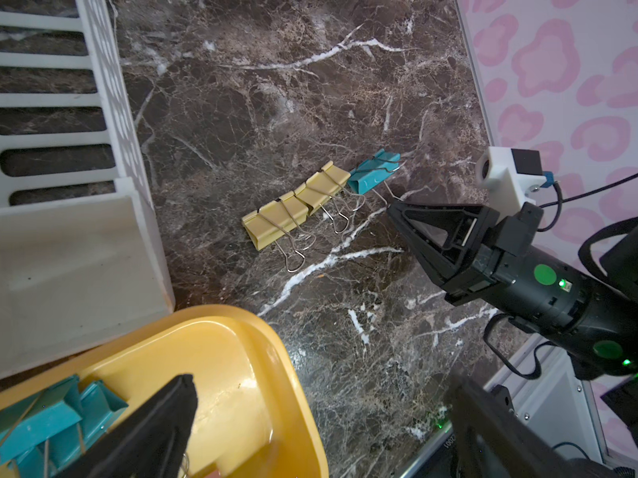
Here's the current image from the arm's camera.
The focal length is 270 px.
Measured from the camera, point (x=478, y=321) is 0.344m away.
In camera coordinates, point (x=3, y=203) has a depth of 0.156m.
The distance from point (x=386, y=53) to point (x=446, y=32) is 0.120m.
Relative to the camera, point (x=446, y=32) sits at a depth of 0.353m.
